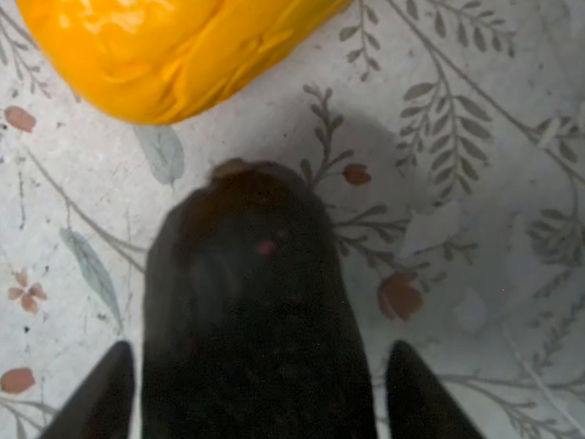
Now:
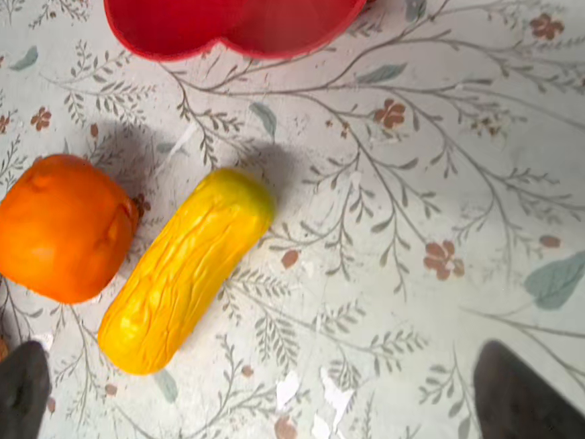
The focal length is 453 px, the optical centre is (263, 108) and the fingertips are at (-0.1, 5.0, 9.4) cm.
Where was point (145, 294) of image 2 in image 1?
out of view
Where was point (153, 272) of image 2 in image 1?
out of view
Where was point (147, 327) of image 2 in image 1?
[213, 4]
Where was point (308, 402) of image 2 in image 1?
[467, 262]
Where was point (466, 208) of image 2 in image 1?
out of view
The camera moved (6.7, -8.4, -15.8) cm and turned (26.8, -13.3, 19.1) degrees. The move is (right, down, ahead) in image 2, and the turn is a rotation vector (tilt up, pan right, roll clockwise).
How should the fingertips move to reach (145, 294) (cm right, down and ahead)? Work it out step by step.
Match in image 1: out of view, so can't triangulate
Depth by eye ~ 22.7 cm
Right of the camera ~ -5.9 cm
Down from the camera ~ 8.7 cm
Offset = (right, down, depth) - fingertips = (-5.9, 8.7, 22.7) - (-0.1, 5.0, 9.4) = (-5.8, 3.7, 13.3) cm
Would the fingertips close on that exact spot? no
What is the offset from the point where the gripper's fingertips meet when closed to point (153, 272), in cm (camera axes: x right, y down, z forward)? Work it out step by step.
Match in image 1: out of view, so can't triangulate
Depth by eye ~ 22.9 cm
Right of the camera ~ -5.5 cm
Down from the camera ~ 7.8 cm
Offset = (right, down, depth) - fingertips = (-5.5, 7.8, 22.9) - (-0.1, 5.0, 9.4) = (-5.4, 2.8, 13.5) cm
Would the fingertips close on that exact spot? no
